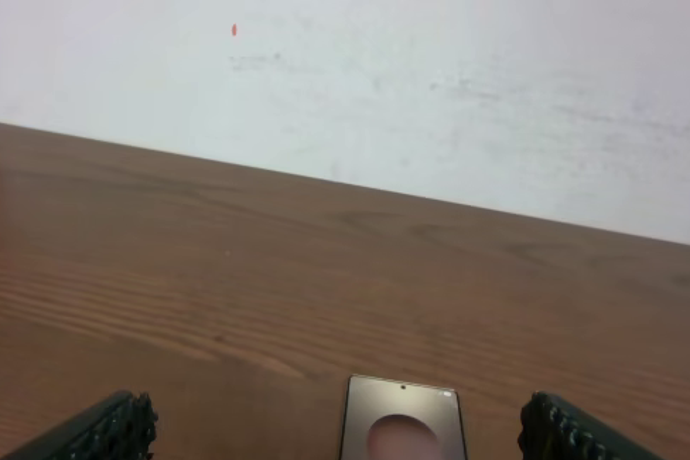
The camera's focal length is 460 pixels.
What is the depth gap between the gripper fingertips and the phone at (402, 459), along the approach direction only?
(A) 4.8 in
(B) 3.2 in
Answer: A
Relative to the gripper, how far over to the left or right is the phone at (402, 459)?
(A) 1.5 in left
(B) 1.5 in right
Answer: B
